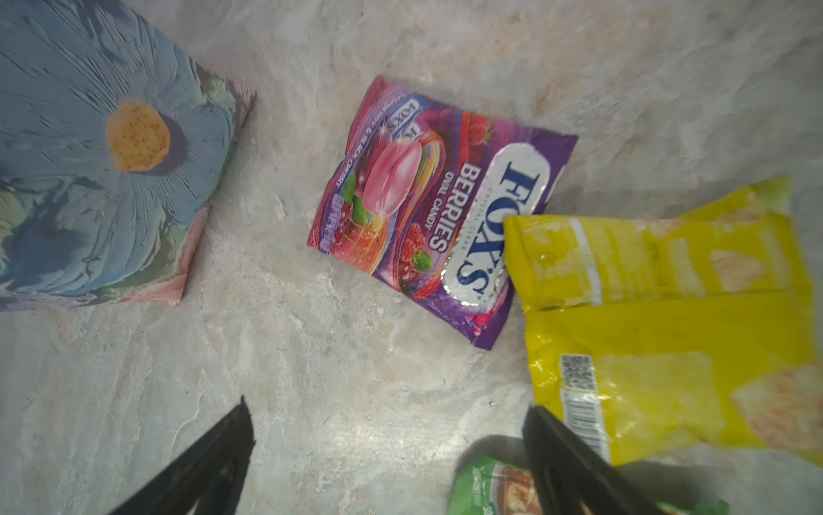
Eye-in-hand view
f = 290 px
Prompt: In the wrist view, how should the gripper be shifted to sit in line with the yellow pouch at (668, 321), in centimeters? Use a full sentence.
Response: To point right at the yellow pouch at (668, 321), I need to shift 13.0 cm right and 0.4 cm up.

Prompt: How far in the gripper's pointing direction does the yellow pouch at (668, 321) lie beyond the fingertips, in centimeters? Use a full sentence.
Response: The along-axis distance from the fingertips to the yellow pouch at (668, 321) works out to 4.3 cm.

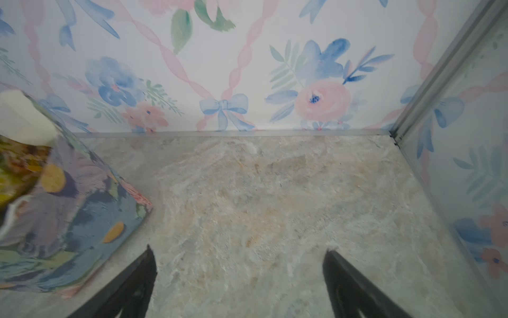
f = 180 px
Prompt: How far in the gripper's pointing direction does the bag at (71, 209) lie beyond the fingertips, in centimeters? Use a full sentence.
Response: The along-axis distance from the fingertips to the bag at (71, 209) works out to 10.9 cm.

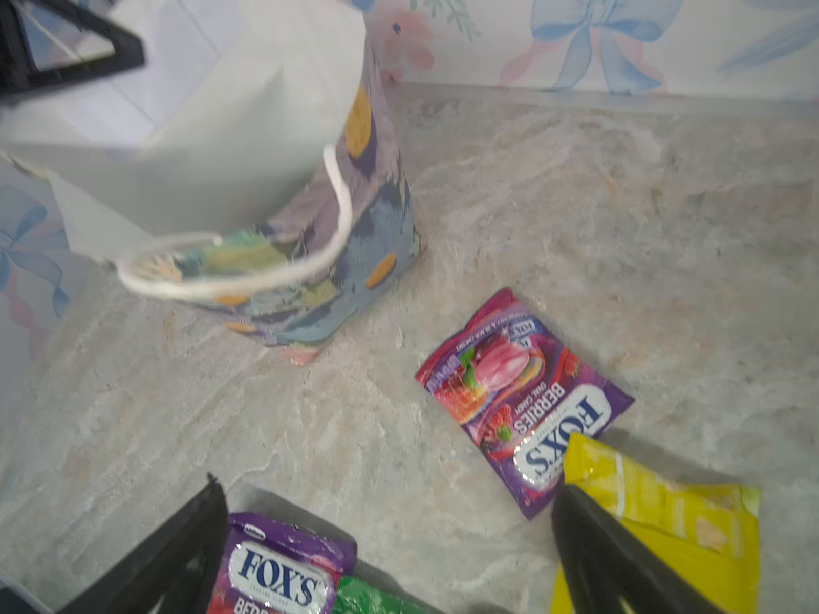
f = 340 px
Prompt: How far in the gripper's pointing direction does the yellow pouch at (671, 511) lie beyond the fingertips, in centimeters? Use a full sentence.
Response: The along-axis distance from the fingertips to the yellow pouch at (671, 511) works out to 10.1 cm.

